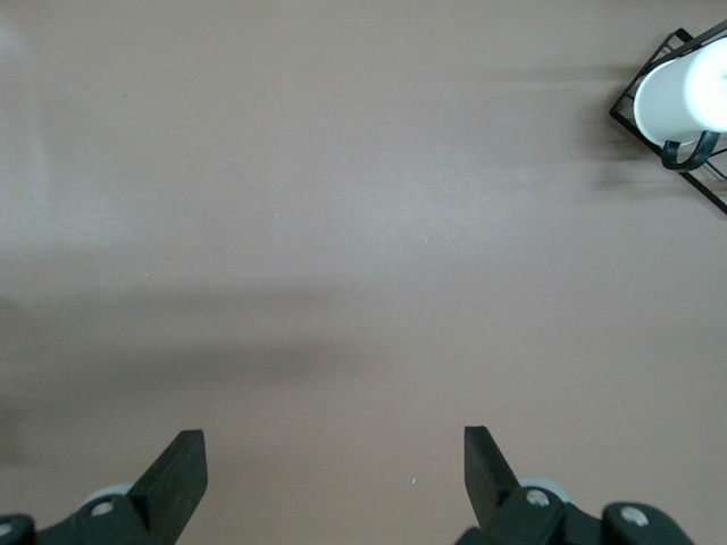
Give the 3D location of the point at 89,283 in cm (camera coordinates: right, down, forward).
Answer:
(-35.8, 1.2, 56.3)

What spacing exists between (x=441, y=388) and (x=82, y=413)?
18.75 inches

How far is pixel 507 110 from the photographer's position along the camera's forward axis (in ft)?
1.829

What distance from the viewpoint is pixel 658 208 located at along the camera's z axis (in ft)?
1.871

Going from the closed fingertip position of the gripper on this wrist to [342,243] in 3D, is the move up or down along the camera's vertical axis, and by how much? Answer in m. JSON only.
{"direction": "up", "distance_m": 0.099}

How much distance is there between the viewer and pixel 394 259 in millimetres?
569

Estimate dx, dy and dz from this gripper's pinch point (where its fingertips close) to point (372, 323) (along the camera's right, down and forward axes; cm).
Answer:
(1.8, 0.4, 41.1)

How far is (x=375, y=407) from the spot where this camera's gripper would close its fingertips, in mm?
436

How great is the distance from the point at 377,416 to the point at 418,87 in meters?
0.428

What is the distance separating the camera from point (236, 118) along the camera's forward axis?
0.552 meters

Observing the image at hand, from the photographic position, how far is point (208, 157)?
0.555 m

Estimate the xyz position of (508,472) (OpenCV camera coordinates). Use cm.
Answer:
(3.8, 5.4, 11.8)

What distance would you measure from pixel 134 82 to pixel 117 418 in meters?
0.435

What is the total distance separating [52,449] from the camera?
1.896 ft

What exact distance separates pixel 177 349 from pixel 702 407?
0.708 m

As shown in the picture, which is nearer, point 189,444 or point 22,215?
point 189,444

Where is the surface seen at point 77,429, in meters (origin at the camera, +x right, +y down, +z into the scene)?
(-0.383, 0.206, 0.577)

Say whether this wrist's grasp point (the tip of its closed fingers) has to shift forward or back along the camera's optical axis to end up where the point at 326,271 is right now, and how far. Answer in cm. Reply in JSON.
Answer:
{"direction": "forward", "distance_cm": 40.5}

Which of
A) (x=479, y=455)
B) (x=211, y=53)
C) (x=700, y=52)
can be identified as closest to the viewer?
(x=479, y=455)

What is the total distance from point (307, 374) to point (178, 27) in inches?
18.38

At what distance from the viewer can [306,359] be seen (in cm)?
57.6

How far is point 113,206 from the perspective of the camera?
0.557 meters

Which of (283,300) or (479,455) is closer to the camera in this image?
(479,455)

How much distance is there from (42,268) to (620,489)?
0.826 m

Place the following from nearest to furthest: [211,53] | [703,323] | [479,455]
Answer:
1. [479,455]
2. [211,53]
3. [703,323]

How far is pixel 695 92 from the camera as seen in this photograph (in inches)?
16.46

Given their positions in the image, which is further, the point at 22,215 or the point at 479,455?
the point at 22,215
